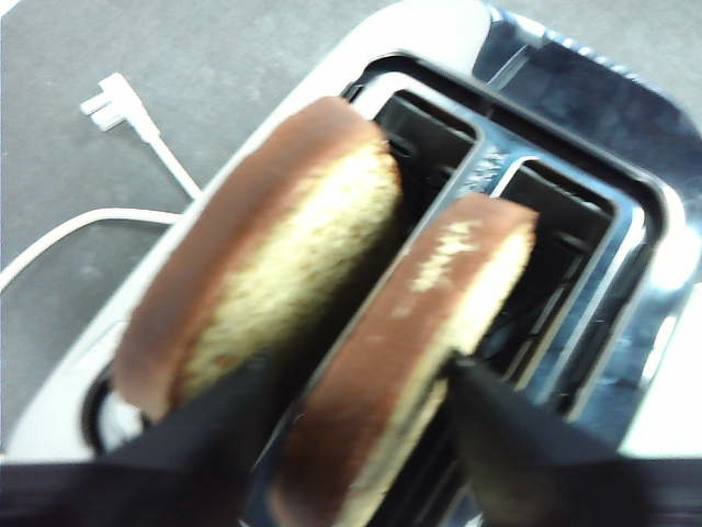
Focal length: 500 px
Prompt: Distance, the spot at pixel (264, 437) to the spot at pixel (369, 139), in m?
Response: 0.086

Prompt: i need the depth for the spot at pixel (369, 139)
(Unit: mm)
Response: 145

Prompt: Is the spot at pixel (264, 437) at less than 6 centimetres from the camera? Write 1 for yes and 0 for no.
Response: 0

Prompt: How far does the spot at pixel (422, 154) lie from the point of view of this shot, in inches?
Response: 7.5

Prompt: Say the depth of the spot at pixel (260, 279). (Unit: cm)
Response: 13.2

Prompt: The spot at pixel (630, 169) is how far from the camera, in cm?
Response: 17.3

